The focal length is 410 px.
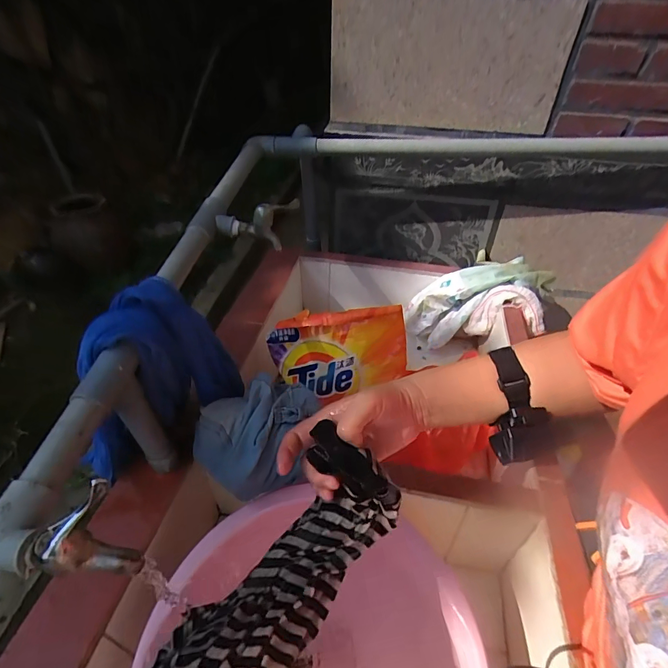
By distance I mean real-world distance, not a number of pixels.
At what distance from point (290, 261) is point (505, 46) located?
0.57 meters

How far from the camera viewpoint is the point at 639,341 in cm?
28.4

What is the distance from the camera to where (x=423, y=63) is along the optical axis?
746 millimetres

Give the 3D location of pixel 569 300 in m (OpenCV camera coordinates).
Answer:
(0.607, -0.087, 1.048)

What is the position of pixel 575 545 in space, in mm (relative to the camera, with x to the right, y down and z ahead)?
(279, 245, 470)

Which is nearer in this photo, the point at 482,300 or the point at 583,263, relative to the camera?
the point at 482,300

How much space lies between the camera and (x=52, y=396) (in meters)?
1.70

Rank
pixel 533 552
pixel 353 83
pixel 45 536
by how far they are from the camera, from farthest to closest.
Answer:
pixel 353 83 → pixel 533 552 → pixel 45 536

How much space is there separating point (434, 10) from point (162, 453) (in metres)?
0.83

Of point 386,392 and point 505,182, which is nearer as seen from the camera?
point 386,392

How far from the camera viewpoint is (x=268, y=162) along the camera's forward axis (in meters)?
0.78

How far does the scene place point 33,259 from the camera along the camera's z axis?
1.88 metres

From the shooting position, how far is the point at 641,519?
0.666ft

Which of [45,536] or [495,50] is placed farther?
[495,50]

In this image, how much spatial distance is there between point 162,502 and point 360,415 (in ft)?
1.08

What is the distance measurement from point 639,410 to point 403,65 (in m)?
0.73

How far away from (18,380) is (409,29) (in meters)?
1.84

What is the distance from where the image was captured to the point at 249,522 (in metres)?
0.50

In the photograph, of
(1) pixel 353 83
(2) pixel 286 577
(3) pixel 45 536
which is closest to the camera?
(3) pixel 45 536

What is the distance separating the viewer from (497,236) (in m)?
0.95

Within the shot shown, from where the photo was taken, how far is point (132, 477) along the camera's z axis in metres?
0.52

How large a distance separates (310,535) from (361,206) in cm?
77.0

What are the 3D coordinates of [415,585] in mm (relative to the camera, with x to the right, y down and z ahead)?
(96, 298, 482)
